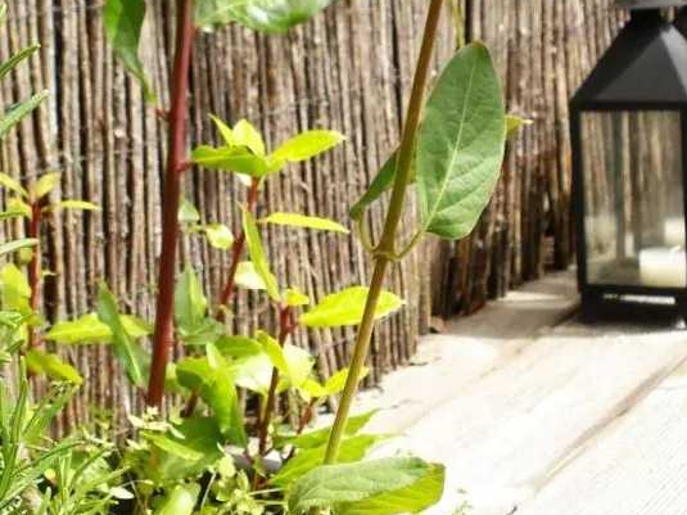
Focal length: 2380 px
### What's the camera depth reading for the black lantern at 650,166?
~1.97 m

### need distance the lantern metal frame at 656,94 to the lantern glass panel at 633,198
~0.09 m

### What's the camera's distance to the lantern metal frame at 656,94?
~1.94 m

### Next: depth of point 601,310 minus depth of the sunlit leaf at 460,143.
~1.01 m

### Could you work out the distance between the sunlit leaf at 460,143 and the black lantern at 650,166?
~1.01 m

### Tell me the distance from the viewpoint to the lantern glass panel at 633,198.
~1.98 m

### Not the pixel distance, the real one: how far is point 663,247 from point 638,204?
~0.04 m

